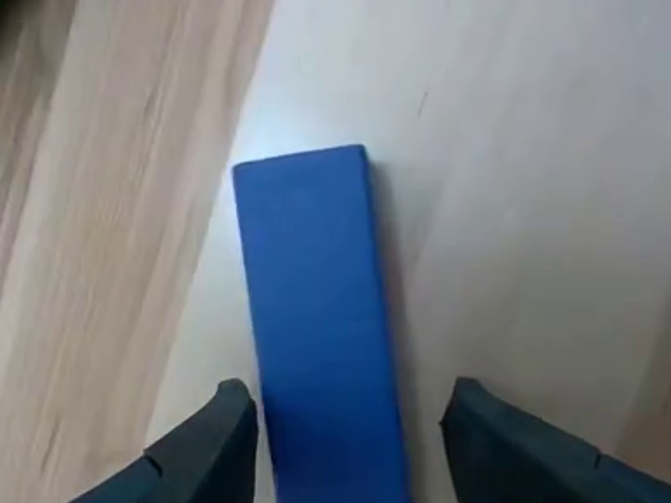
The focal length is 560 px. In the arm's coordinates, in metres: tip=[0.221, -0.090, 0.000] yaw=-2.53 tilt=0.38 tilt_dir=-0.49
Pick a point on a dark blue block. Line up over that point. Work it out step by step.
Dark blue block: pixel (305, 195)
Spot straight below the gripper: (349, 411)
Gap right in the picture ≈ -0.007 m
Gap up in the picture ≈ 0.040 m
Picture right, in the arm's axes = (cos(yaw), sin(yaw)) = (cos(-2.53), sin(-2.53)) = (-0.819, -0.574)
Picture up, in the arm's axes = (-sin(yaw), cos(yaw)) = (0.574, -0.819)
Move = gap right × picture right + gap up × picture up = -0.007 × (-0.819, -0.574) + 0.040 × (0.574, -0.819) = (0.029, -0.029) m
Goal = tip + move = (0.221, -0.090) + (0.029, -0.029) = (0.250, -0.119) m
Length of the move = √(0.029² + (-0.029)²) = 0.041 m
Lined up to begin with (within 0.02 m)? 0.041 ≥ 0.02, so no
